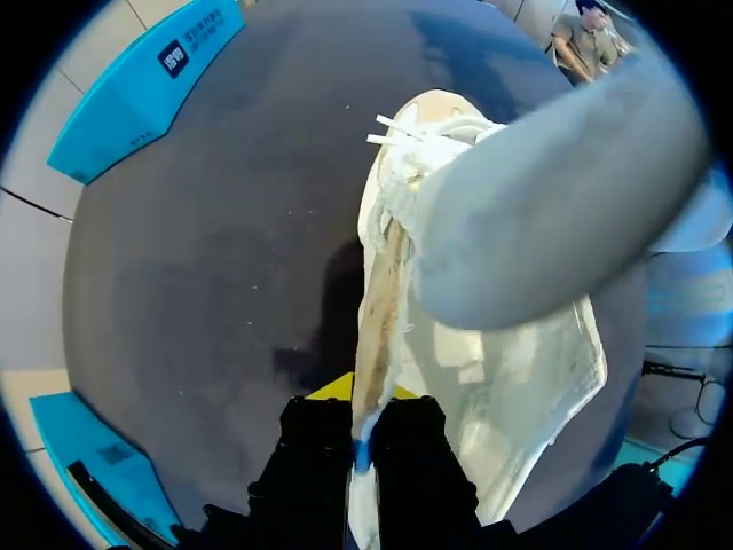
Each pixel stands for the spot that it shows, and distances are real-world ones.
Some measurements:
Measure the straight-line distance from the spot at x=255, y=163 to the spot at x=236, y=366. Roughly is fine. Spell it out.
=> Seventeen centimetres.
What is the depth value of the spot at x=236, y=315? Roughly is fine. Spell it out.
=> Sixteen centimetres.
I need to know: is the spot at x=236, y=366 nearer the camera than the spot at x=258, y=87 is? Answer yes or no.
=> Yes.
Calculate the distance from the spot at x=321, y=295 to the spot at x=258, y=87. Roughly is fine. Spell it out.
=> Twenty-five centimetres.
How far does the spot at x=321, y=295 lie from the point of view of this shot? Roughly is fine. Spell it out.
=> Sixteen centimetres.
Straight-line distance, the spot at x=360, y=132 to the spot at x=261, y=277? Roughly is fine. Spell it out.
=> Fourteen centimetres.
